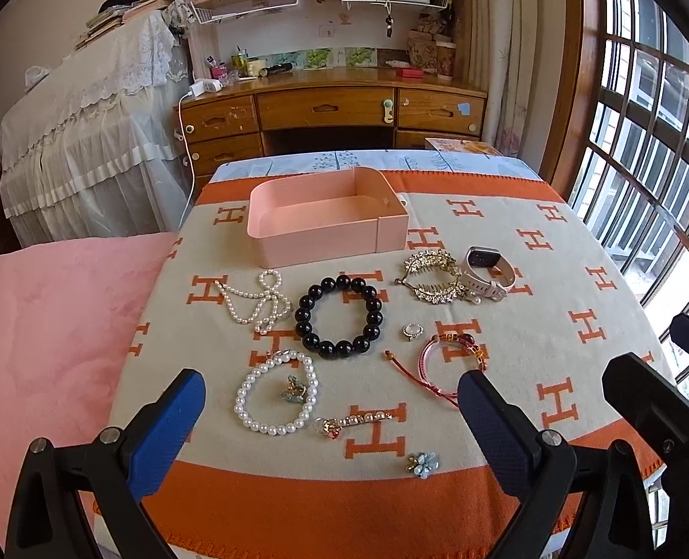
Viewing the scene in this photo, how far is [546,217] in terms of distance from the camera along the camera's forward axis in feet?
1.324

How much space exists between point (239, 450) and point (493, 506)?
0.205m

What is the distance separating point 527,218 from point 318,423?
16.22 inches

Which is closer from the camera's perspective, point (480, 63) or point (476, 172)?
point (476, 172)

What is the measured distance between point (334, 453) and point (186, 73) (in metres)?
1.489

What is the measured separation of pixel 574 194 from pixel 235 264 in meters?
1.078

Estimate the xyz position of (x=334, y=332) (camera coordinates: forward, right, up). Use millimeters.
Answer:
(275, -9, -49)

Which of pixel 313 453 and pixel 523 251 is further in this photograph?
pixel 523 251

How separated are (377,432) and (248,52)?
5.412ft

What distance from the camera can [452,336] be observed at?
264mm

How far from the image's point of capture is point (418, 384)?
0.775 feet

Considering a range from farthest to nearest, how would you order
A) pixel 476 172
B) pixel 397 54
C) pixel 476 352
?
pixel 397 54, pixel 476 172, pixel 476 352

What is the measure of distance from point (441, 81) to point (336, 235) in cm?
101.9

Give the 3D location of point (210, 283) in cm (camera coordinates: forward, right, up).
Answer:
(32.2, -15.4, -0.4)

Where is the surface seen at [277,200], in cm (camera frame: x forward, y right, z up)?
(40.8, -9.4, 11.3)

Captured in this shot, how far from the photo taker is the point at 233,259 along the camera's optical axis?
1.142ft

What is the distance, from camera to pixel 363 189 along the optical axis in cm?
42.3

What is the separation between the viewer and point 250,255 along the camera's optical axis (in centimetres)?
35.2

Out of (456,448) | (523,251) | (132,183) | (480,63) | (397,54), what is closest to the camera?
(456,448)

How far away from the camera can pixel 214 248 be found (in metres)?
0.365

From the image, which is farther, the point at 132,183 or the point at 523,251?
the point at 132,183

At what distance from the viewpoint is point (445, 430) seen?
0.677ft

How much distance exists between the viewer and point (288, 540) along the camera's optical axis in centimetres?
14.9
